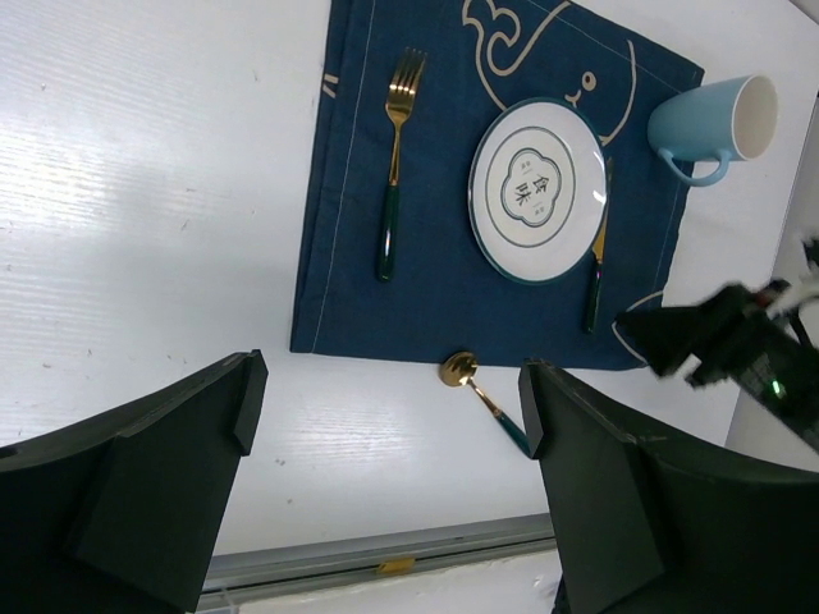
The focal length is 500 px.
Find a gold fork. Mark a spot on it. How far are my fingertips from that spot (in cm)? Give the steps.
Where the fingertips would meet: at (389, 367), depth ≈ 14.9 cm
Gold fork: at (411, 64), depth ≈ 41.7 cm
Forward = object depth − fingertip depth = 41.7 − 14.9 = 26.8 cm
Right of the fingertips ≈ 0.8 cm
Down from the fingertips ≈ -22.3 cm
Distance = √(forward² + right² + down²) = √(26.8² + 0.8² + (-22.3)²) = 34.9 cm
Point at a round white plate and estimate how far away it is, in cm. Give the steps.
Position in the image: (539, 166)
Edges: (537, 99), (537, 282)
Size in pixels = 282 − 99 = 183 px
Physical size ≈ 17.8 cm
Distance = focal length × physical size ÷ size in pixels = 500 × 17.8 ÷ 183 = 48.6 cm
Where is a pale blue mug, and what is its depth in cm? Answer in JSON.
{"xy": [723, 122], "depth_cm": 48.5}
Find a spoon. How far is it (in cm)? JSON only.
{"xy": [458, 370], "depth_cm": 49.3}
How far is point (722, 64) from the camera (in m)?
0.611
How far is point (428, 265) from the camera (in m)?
0.464
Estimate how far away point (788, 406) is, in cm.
38.0
